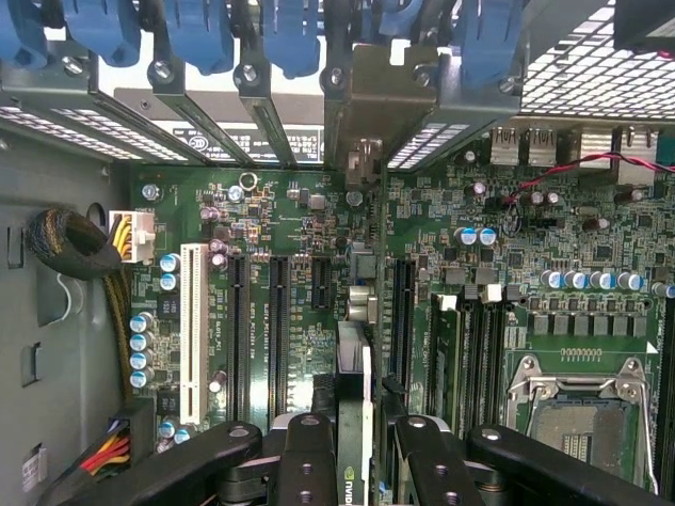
Is it the case that the motherboard seen at (x=285, y=221) is closer to the camera than point (x=290, y=21)? Format: JSON -> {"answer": false}
Compare the depth of the gpu seen at (x=354, y=386) and point (x=20, y=84). Which is farther? Format: JSON -> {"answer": "gpu seen at (x=354, y=386)"}
what depth is point (x=98, y=407) at
(Unit: cm) Format: JSON -> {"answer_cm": 19.2}
Find the distance between point (x=387, y=104) and the camera. (Unit: cm) Format: JSON -> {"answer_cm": 10.1}
Point (x=463, y=398) and point (x=416, y=34): which of them is farther from the lens? Format: JSON -> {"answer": "point (x=463, y=398)"}
What depth does the camera see point (x=96, y=329) at, in cm? Format: JSON -> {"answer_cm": 19.1}
